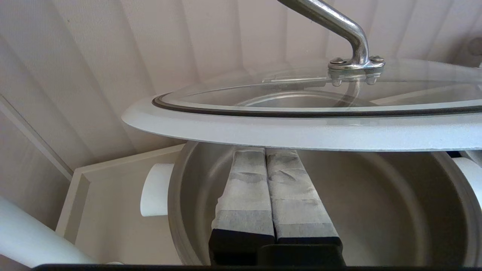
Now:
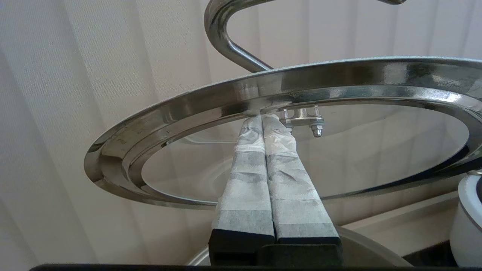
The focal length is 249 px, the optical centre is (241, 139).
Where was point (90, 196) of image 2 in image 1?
[106, 67]
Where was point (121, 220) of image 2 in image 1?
[140, 93]
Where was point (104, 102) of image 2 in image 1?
out of view
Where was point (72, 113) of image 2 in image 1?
out of view
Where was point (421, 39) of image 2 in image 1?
out of view
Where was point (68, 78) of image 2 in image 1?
out of view
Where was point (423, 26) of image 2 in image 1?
out of view
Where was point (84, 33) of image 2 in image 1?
out of view
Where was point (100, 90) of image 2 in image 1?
out of view
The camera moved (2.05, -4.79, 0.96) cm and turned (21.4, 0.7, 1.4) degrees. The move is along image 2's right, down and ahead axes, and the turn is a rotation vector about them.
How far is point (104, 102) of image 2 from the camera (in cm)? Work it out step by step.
In image 1: out of view, so can't triangulate
Depth ≈ 34.2 cm
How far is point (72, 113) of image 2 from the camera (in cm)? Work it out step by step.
In image 1: out of view, so can't triangulate
Depth ≈ 33.7 cm
